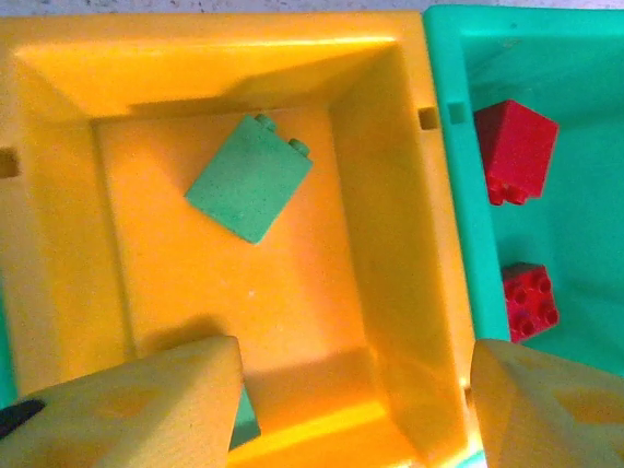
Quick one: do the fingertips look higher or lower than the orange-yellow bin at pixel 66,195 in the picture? lower
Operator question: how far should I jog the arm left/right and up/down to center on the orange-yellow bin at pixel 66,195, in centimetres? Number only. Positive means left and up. (8.3, 2.1)
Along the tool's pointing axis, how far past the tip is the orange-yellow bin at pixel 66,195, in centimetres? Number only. 4.0
